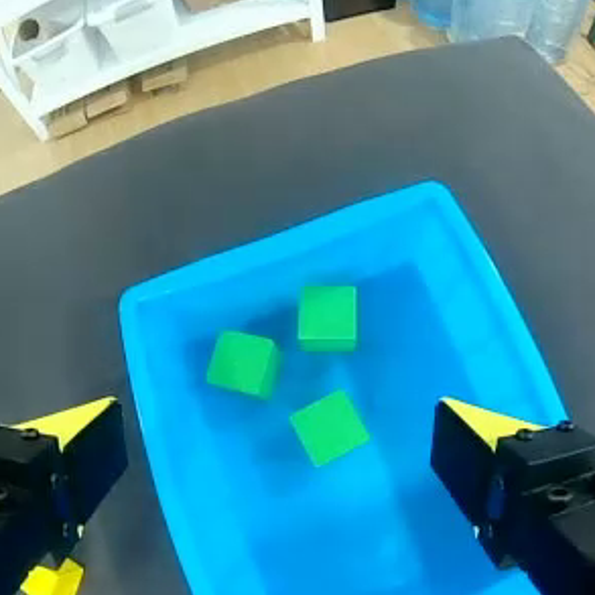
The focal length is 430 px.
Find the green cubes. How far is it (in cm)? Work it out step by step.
Pixel: (242, 366)
Opposite edges: (212, 355), (275, 371)
Size in pixels = sqrt((275 - 212)^2 + (371 - 355)^2) = 65 px
Actual size ≈ 3.4 cm
Depth = focal length * actual size / size in pixels = 430 * 3.4 / 65 = 22.5 cm
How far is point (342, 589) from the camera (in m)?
0.18
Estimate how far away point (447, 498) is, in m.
0.20
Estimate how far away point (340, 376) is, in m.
0.23
